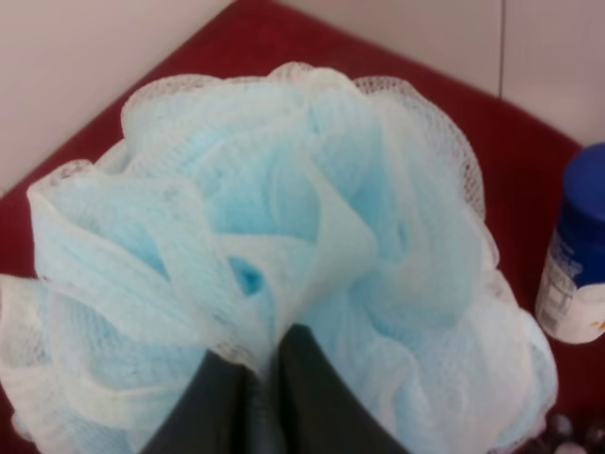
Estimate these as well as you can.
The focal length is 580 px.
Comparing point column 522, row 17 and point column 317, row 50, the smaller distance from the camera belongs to point column 522, row 17.
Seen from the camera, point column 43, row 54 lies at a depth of 24.5 inches.
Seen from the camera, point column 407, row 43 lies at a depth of 24.1 inches.
